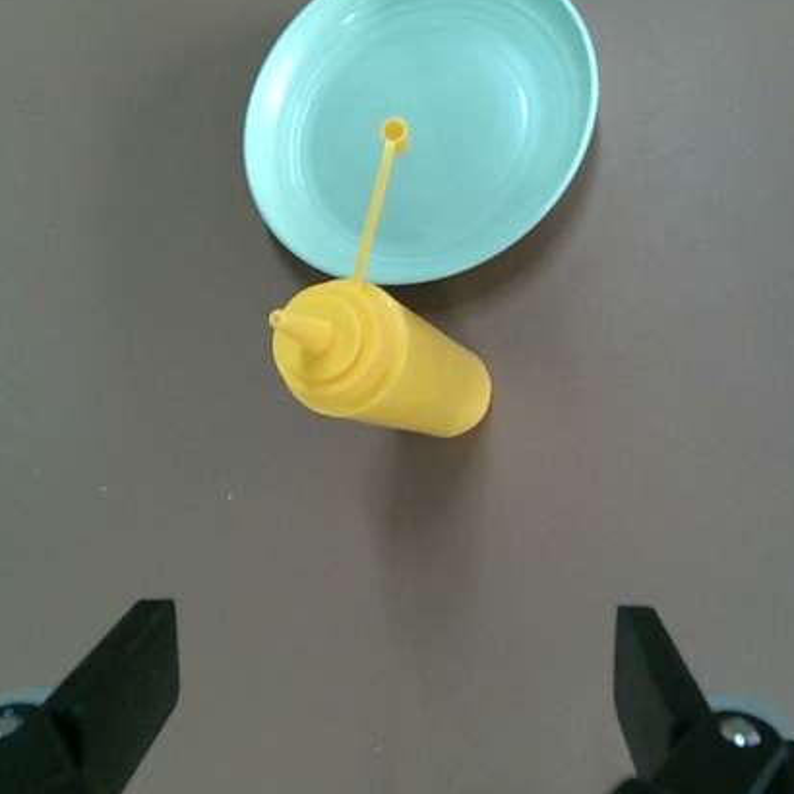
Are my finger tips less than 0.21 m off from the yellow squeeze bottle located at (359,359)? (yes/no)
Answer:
Yes.
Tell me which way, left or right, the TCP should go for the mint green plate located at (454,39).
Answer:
Hmm, right.
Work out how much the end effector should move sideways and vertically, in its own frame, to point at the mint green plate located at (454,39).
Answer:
To line the gripper up with the mint green plate located at (454,39) in its own frame, it should move 1.5 cm to the right and 20.3 cm up.
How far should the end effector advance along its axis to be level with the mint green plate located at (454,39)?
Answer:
The mint green plate located at (454,39) is 28.4 cm ahead.
